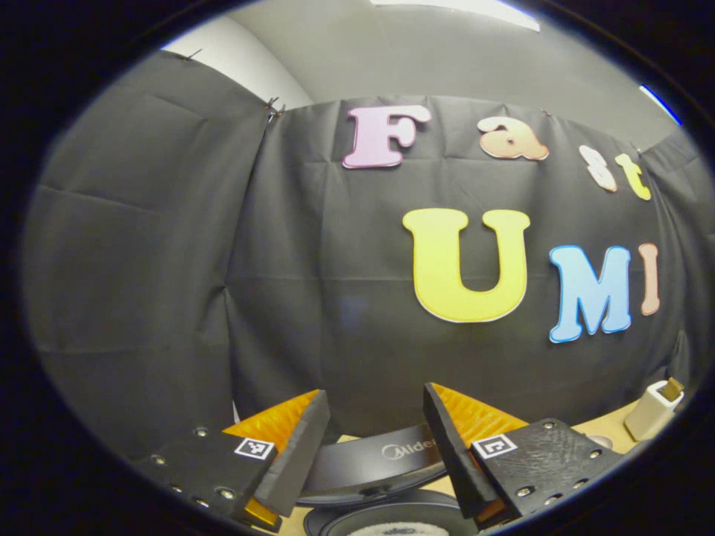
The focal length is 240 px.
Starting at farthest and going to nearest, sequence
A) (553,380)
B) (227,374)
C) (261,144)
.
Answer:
(261,144)
(227,374)
(553,380)

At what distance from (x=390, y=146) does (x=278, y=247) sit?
51.8cm

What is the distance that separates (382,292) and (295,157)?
24.90 inches

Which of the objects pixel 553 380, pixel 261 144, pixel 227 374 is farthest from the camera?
pixel 261 144

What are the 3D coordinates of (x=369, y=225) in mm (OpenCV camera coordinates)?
(31, -130, 638)

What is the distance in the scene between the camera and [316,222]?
2.231 feet

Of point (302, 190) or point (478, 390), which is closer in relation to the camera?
point (478, 390)

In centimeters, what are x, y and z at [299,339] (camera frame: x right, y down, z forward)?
(-16.4, 22.4, 61.5)

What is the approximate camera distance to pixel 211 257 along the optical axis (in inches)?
24.97

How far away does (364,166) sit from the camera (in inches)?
27.20

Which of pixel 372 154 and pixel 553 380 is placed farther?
pixel 372 154

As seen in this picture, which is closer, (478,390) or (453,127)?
(478,390)

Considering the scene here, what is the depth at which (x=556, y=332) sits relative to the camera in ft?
1.498

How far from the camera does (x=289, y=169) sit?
0.760 metres

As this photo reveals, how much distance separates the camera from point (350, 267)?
0.622 m

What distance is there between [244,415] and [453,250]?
920 mm

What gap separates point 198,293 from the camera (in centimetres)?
58.4

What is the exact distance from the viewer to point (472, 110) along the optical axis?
2.145ft

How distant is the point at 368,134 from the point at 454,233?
51.0 centimetres

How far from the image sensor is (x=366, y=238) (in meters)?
0.630

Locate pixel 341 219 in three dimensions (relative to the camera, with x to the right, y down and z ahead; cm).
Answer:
(-4.7, -15.7, 66.3)

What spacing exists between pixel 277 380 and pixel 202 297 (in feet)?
1.175

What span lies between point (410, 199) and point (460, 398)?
603mm
